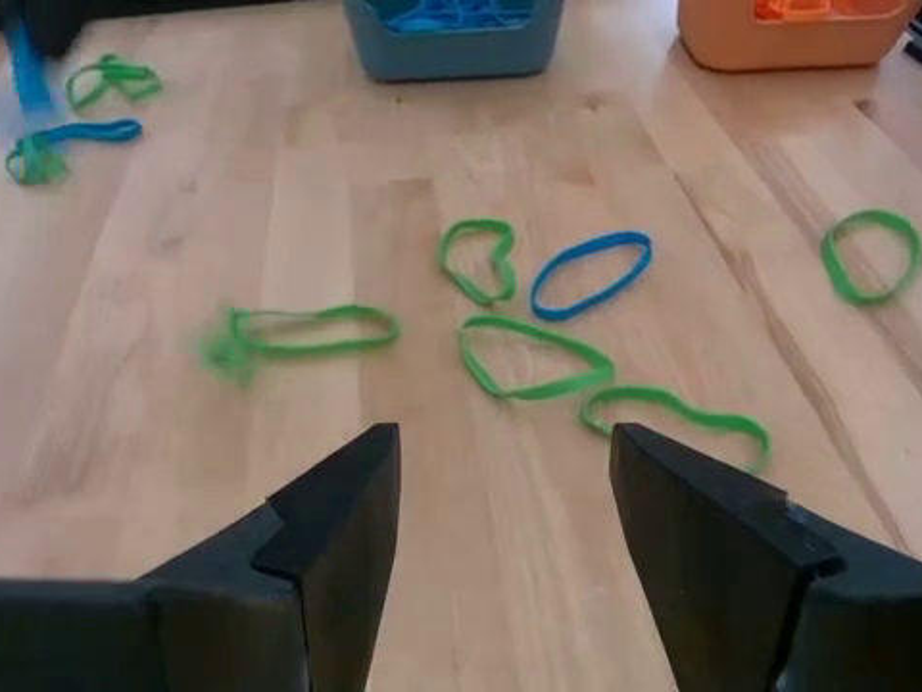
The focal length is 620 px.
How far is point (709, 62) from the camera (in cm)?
42.8
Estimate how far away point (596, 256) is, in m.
0.32
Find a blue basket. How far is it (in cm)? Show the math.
Location: (498, 50)
Edge pixels: (354, 41), (554, 41)
Size in pixels = 554 - 354 = 200 px
Actual size ≈ 13.5 cm
Depth = focal length × actual size / size in pixels = 620 × 13.5 / 200 = 41.9 cm
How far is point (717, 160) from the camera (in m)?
0.37
